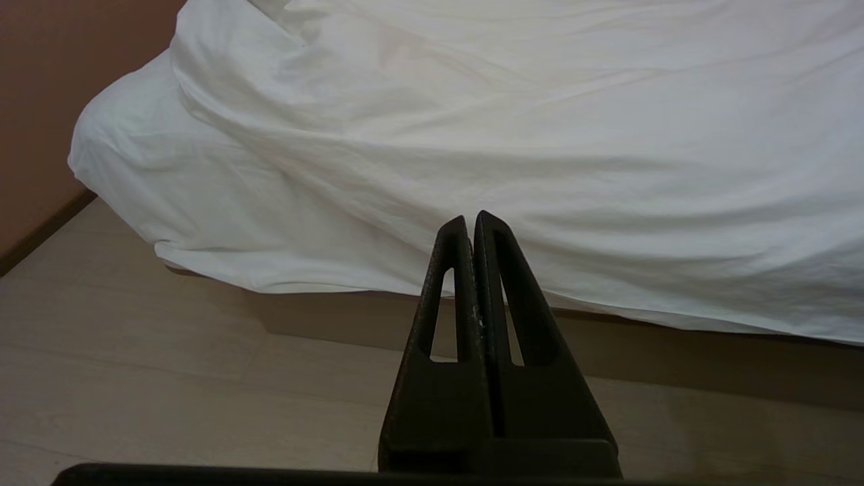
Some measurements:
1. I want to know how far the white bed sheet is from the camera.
41.6 centimetres
